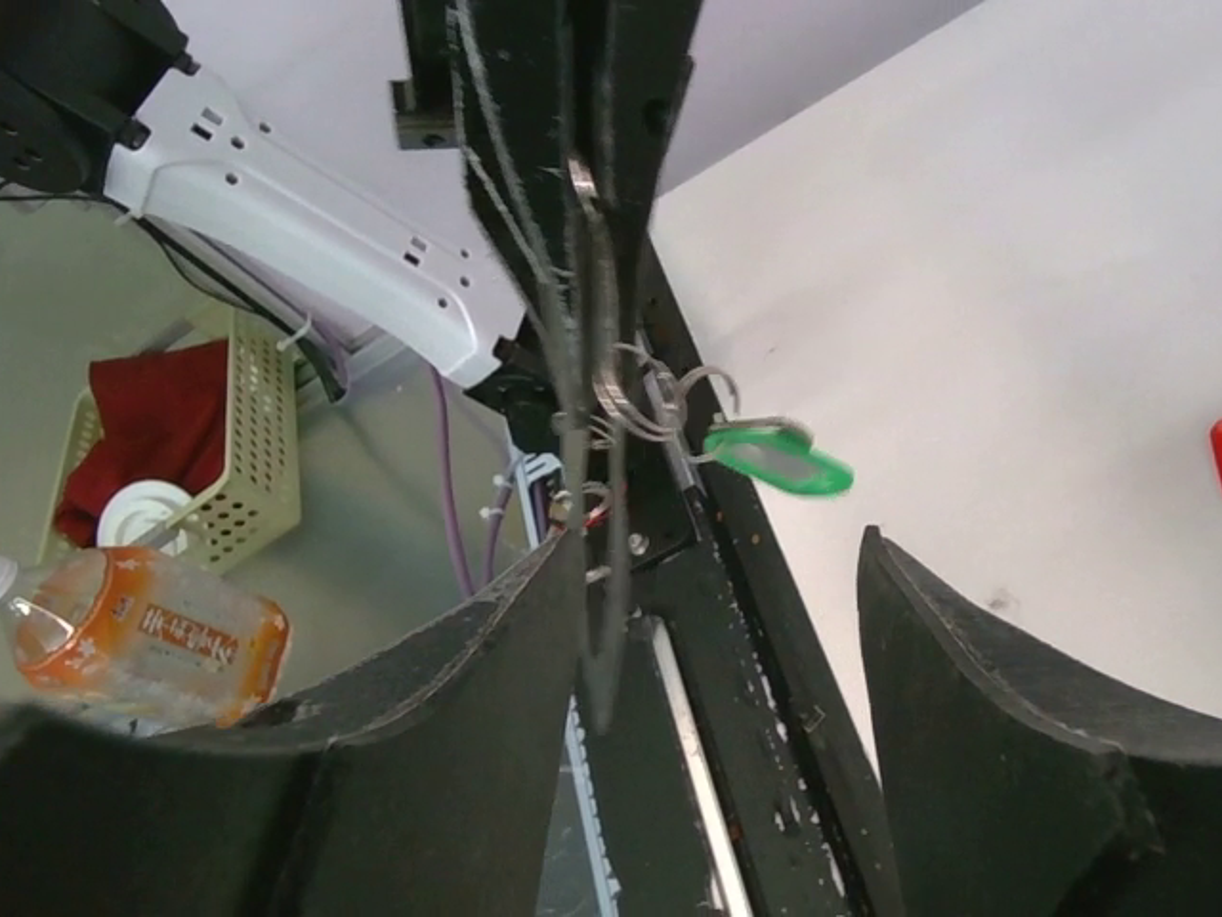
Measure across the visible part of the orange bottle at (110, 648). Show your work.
True span ~ 10.0 cm
Endpoints: (97, 703), (136, 547)
Apparent span = sqrt((136 - 97)**2 + (703 - 547)**2) = 161 px
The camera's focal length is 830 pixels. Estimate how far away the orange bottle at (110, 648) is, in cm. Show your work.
Distance = focal length * true span / apparent span = 830 * 10.0 / 161 = 51.6 cm
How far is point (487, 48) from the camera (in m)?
0.17
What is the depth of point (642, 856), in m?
0.44
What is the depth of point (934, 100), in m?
0.65
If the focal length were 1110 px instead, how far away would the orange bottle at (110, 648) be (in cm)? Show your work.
Distance = focal length * true span / apparent span = 1110 * 10.0 / 161 = 68.9 cm
